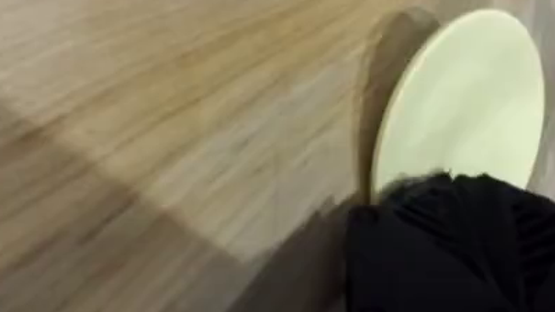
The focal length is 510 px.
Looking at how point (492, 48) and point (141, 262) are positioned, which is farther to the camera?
point (492, 48)

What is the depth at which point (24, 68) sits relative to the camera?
85 millimetres

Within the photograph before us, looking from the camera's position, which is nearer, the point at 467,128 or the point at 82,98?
the point at 82,98

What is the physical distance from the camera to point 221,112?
0.393 feet

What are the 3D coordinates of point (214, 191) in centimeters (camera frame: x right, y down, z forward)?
(-1.4, 0.8, 12.0)

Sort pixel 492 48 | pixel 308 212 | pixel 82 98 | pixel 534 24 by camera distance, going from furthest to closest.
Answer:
pixel 534 24 > pixel 492 48 > pixel 308 212 > pixel 82 98

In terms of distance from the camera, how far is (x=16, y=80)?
84mm

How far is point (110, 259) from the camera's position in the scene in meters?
0.100

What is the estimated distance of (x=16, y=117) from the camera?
0.085 meters

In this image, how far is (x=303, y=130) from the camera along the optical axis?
14.6cm

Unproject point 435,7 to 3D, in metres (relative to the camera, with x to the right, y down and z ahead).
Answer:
(0.071, -0.067, 0.221)

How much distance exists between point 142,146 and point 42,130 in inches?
0.78

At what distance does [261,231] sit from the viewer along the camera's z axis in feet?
0.441

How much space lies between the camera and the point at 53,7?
8.8cm

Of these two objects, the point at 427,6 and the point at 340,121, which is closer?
the point at 340,121

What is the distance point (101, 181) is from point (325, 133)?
0.076 m

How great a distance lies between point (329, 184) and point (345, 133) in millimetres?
19

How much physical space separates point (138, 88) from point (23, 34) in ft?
0.074

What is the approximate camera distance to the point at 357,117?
172 mm

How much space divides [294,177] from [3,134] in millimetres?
78

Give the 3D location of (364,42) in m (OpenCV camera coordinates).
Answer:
(0.030, -0.039, 0.172)

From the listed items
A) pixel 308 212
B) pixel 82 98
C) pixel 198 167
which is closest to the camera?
pixel 82 98

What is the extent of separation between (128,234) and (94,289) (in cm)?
1.1
